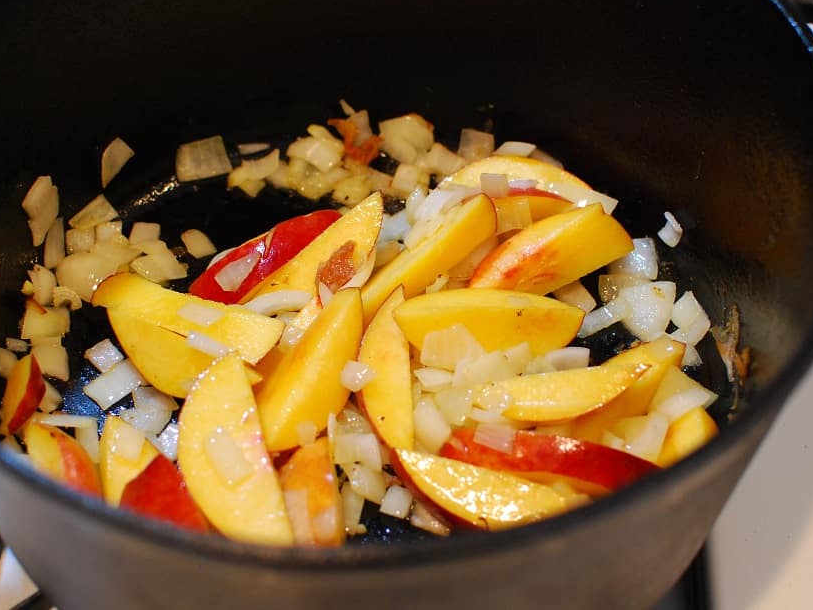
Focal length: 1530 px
**Question:** Estimate how far the diced onion piece at (41, 207) lies from the peach slice at (231, 457) in the physical scene. I need it in cm. Just the number.
**Answer:** 15.8

**Question:** What is the distance between the camera and the spot at pixel (744, 159), in cm? Just the number.
**Answer:** 53.0

**Question:** whether the spot at pixel (254, 202) is farther from the viewer than the peach slice at (231, 457)
**Answer:** yes

**Question:** Tell me the distance from the viewpoint to the diced onion piece at (41, 207). I need it in cm. Just the number.
**Answer:** 57.2

**Question:** What is the Euclidean distance between the spot at pixel (104, 116) and the chopped onion at (279, 301), in cm? Just the number.
**Answer:** 11.1

